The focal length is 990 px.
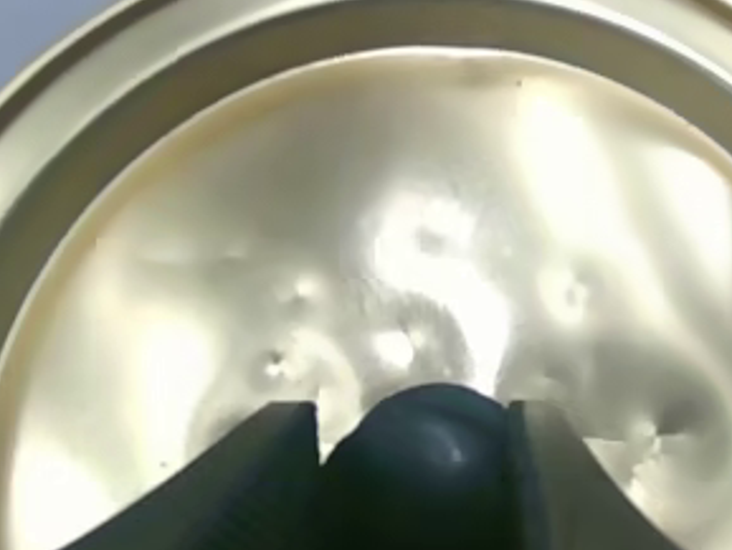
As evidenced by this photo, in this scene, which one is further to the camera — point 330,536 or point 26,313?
point 26,313

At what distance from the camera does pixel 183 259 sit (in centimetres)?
15.2

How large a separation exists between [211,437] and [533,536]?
75 mm

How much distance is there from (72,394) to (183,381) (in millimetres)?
17

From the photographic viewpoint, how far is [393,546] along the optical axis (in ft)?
0.402

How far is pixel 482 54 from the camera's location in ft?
0.492

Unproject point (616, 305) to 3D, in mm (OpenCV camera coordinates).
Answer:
(37, 4, 143)

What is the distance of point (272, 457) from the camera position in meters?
0.107

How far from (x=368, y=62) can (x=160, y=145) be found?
0.034 m

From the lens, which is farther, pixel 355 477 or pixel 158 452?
pixel 158 452

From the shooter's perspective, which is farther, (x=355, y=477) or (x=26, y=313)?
(x=26, y=313)

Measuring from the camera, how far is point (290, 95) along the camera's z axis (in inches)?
6.06

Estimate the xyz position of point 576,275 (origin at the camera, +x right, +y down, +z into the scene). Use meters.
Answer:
(0.031, 0.000, 0.144)

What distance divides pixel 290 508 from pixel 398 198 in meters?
0.054

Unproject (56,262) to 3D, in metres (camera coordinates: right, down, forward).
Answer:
(-0.045, -0.002, 0.156)

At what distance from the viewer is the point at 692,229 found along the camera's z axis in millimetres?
142

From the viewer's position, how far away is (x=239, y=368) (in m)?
0.149

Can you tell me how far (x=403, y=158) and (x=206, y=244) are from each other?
0.105 feet

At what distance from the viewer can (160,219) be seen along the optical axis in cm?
15.4

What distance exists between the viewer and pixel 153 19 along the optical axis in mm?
152

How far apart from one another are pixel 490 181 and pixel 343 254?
24 millimetres
